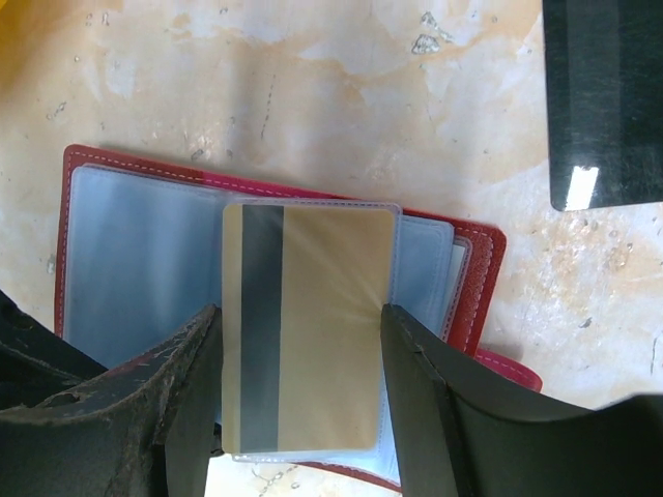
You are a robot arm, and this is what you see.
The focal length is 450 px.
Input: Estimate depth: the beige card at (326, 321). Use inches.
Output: about 5.9 in
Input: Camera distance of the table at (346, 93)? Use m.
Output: about 0.146 m
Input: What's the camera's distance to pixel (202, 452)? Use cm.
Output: about 10.9 cm
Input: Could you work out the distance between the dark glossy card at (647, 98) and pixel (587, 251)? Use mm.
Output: about 46 mm
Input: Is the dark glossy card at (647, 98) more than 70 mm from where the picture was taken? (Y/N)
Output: Y
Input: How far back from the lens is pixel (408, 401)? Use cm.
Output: about 11.0 cm
